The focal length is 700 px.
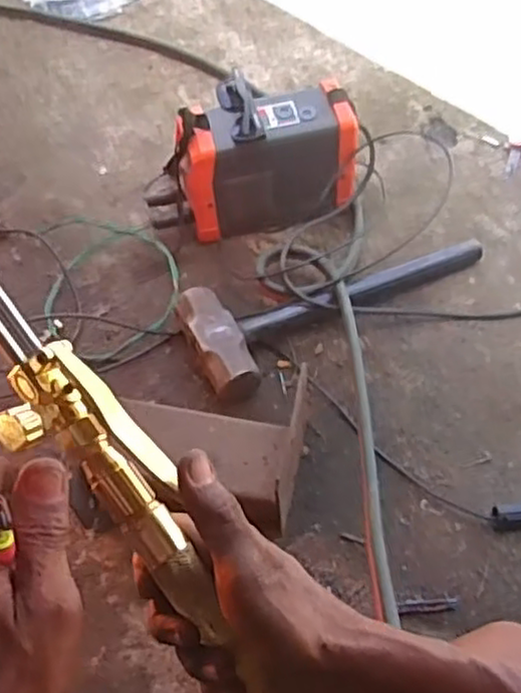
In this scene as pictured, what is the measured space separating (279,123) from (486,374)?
17.12 inches

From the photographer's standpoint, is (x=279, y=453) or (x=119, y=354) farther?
(x=119, y=354)

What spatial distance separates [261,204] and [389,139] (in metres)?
0.290

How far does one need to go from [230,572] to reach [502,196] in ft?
3.130

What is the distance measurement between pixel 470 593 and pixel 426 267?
463 mm

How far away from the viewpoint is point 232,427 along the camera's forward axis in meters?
0.773

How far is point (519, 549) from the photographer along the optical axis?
753mm

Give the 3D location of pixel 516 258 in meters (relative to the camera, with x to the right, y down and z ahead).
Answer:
(0.370, -0.123, 1.028)

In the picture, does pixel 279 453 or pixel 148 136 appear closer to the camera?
pixel 279 453

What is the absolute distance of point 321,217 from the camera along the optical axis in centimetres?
108.1

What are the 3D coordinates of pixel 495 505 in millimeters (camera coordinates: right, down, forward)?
(271, 184, 780)

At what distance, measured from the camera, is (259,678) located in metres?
0.350

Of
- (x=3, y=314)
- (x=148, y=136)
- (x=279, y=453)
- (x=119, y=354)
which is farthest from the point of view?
(x=148, y=136)

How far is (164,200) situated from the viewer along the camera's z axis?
3.692ft

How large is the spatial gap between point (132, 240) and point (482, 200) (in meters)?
0.536

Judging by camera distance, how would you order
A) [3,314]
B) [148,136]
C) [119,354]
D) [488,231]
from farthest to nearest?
[148,136], [488,231], [119,354], [3,314]

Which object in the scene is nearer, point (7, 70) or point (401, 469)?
point (401, 469)

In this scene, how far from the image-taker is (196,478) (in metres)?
0.335

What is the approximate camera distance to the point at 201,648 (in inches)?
13.79

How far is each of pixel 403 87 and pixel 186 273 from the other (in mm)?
533

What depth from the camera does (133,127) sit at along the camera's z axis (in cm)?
124.4

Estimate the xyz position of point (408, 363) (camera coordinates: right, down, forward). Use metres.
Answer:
(0.196, 0.025, 0.931)

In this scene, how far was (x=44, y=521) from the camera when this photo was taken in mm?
301
